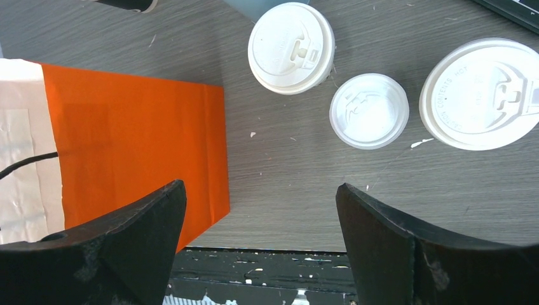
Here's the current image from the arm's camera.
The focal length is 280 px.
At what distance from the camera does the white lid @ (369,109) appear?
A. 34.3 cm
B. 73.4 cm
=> A.
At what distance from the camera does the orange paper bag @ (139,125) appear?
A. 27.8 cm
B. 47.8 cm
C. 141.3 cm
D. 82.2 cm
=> A.
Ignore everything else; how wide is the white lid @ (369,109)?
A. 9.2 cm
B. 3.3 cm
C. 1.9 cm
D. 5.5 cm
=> A.
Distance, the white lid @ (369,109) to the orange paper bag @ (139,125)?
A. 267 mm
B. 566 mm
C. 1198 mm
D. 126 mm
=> A.
